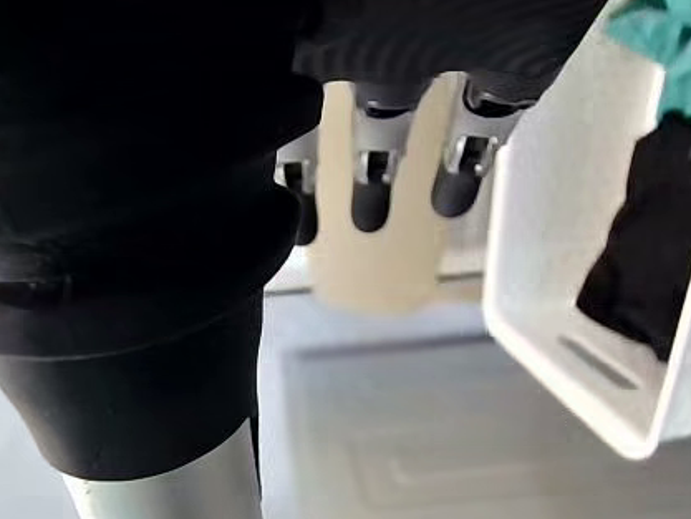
**Question:** What's the as-the-crow-flies distance from the spot at pixel [671, 176] to the spot at pixel [655, 10]?
A: 0.064 m
B: 0.212 m
C: 0.117 m
D: 0.035 m
**Answer:** C: 0.117 m

**Question:** How far back from the lens is the spot at pixel [189, 488]?
A: 0.105 m
B: 0.069 m
C: 0.045 m
**Answer:** B: 0.069 m

**Question:** Could you estimate how far the spot at pixel [655, 10] is from the camera?
A: 0.370 m
B: 2.626 m
C: 1.367 m
D: 0.711 m
**Answer:** A: 0.370 m

